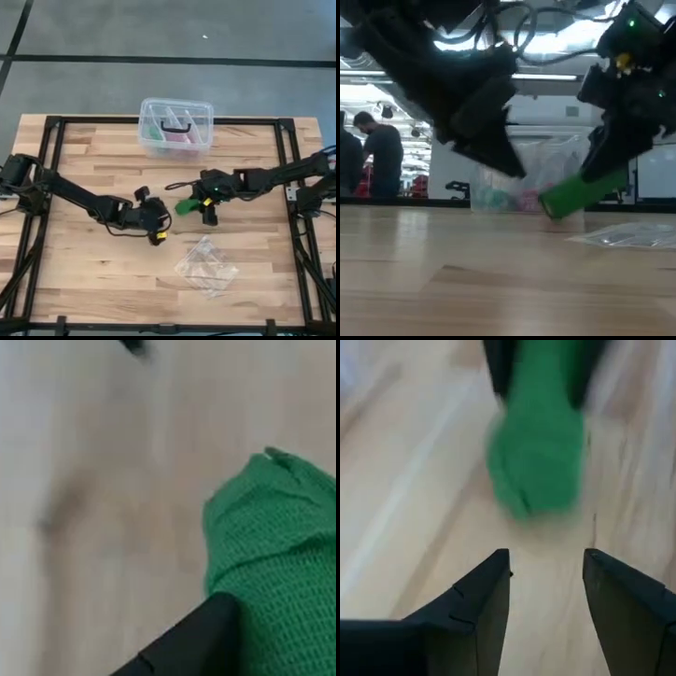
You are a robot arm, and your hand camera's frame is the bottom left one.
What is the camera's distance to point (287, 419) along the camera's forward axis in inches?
7.42

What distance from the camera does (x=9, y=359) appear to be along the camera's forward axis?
23.5cm

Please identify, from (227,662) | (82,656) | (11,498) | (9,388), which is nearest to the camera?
(227,662)

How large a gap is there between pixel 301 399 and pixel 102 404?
80 mm

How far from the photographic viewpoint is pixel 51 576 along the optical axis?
0.607 ft

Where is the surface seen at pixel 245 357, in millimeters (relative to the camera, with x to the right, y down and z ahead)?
(32, -61, 205)

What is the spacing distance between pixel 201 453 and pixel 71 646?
0.081 m

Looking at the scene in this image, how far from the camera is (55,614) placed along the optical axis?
7.02 inches

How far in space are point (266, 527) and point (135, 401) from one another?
0.114 m

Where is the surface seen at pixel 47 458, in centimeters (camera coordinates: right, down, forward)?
(-4.5, -1.9, 20.8)

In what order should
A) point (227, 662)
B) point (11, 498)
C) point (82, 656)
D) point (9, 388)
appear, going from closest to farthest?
1. point (227, 662)
2. point (82, 656)
3. point (11, 498)
4. point (9, 388)

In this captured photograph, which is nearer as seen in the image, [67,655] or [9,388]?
[67,655]

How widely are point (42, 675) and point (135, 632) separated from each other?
1.27 inches

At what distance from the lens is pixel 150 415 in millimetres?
205

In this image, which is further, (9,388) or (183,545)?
(9,388)

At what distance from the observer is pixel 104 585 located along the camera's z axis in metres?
0.179

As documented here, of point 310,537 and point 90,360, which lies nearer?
point 310,537

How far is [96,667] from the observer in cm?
16.7

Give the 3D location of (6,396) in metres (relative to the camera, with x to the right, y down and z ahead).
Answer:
(-0.064, -0.046, 0.226)

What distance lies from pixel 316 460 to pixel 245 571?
85 mm

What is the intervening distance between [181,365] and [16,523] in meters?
0.089

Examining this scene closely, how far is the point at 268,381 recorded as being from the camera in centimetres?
19.8

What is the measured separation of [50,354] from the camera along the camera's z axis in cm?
23.1
